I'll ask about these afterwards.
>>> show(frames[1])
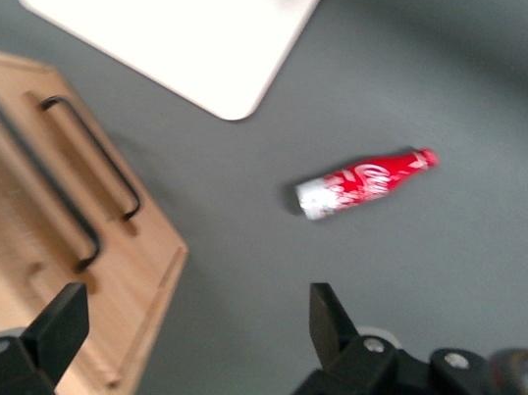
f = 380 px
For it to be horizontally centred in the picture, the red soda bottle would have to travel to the left.
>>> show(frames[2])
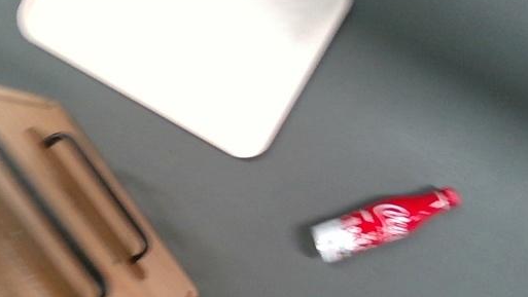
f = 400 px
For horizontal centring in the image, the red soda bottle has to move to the left.
